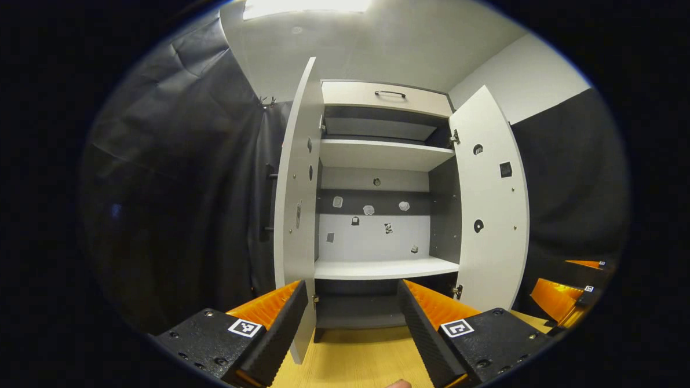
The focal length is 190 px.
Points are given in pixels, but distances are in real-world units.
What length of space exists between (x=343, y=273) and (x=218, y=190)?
24.24 inches

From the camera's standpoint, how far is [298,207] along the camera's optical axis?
1.050 ft

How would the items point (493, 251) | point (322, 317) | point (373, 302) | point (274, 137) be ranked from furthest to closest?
point (274, 137), point (373, 302), point (322, 317), point (493, 251)

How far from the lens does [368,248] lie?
75.2cm

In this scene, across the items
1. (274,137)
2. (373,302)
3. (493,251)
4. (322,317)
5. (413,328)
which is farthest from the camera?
(274,137)

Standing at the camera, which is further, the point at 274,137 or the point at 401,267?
the point at 274,137

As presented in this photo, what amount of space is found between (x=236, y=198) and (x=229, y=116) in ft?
1.471

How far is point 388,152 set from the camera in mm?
584

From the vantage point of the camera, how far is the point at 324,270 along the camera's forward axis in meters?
0.525

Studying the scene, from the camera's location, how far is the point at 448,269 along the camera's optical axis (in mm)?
465

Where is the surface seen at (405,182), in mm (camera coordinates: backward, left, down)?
(-781, -264, -58)

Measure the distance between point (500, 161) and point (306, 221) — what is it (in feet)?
1.566

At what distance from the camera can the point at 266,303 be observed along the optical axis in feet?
0.320

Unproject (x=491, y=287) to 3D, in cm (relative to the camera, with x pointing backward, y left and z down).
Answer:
(-29.1, -36.1, 25.9)

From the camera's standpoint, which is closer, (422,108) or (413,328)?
(413,328)

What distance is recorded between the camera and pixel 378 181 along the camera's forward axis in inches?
30.80

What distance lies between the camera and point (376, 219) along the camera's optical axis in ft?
2.511

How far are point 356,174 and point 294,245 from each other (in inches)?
21.56

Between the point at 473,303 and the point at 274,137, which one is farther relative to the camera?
the point at 274,137

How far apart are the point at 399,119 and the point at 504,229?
54.3cm

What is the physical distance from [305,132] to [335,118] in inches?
13.87

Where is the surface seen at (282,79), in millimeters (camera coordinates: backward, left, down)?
(-1219, 539, -1109)

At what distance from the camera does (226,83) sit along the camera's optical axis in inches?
21.77
